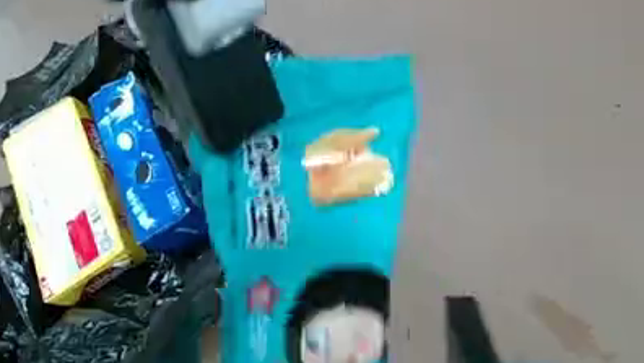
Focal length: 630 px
remaining stroke from the fingertips to the teal packet - 3.6 cm.
Own-frame vertical TCP shift toward the teal packet - Up.
